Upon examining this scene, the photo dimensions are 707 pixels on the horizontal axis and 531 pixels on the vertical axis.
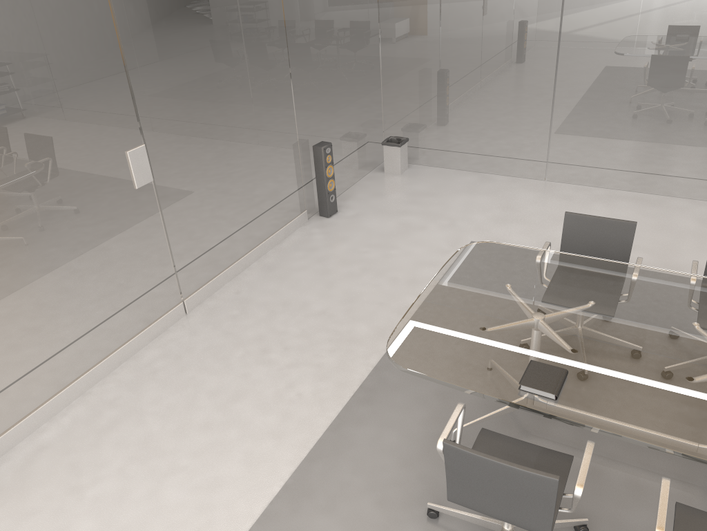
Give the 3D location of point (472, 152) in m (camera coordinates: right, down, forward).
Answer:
(1.28, -1.21, 6.58)

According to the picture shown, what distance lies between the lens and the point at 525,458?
104 inches

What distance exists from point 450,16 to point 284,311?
137 inches

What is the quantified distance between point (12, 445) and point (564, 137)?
529 cm

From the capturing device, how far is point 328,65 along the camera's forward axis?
570cm

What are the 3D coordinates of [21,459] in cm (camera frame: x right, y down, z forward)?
(-185, 108, 341)

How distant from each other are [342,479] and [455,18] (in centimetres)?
466

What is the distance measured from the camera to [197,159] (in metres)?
4.39

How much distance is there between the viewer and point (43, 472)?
3.32 m

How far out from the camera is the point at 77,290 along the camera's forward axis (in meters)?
3.69

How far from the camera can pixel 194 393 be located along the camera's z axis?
12.5 feet

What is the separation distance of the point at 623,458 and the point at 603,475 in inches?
6.8

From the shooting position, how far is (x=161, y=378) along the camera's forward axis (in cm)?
395

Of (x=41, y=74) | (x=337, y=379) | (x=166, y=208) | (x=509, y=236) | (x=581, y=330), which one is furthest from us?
(x=509, y=236)

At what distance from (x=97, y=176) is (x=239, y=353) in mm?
1438

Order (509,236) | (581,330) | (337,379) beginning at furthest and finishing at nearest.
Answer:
(509,236), (337,379), (581,330)

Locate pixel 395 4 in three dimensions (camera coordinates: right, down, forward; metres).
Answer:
(0.43, -2.65, 6.23)

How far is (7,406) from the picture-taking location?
11.2 ft

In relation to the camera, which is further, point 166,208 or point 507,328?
point 166,208

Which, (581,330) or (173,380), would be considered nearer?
(581,330)

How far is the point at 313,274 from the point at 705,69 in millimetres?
3754

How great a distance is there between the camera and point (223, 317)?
14.8 feet

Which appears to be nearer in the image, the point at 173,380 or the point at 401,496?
the point at 401,496
